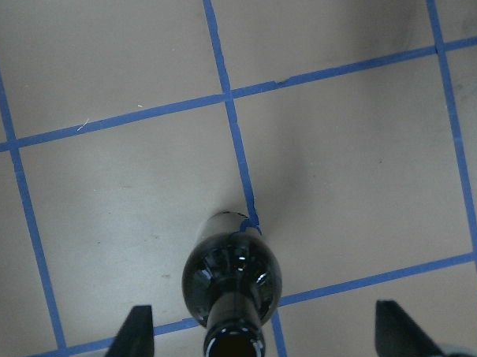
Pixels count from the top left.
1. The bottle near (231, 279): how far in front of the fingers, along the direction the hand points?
3.0 inches
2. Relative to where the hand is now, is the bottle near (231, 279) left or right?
Left
